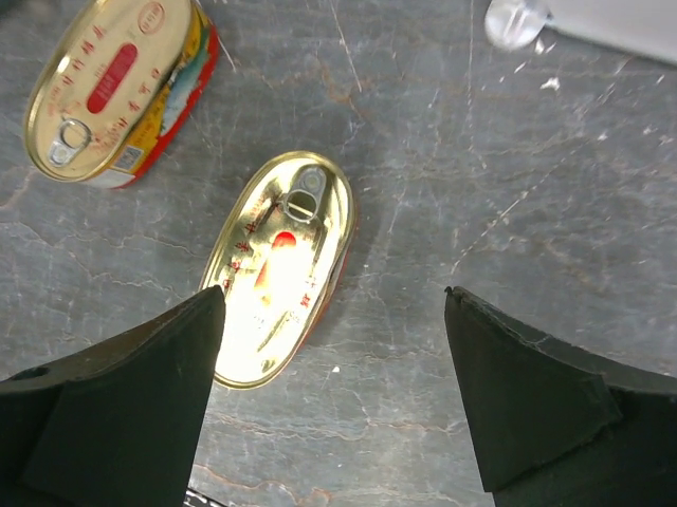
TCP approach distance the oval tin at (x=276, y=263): 2.7 inches
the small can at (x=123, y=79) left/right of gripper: left
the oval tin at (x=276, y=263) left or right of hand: left
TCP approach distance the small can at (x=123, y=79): 6.5 inches
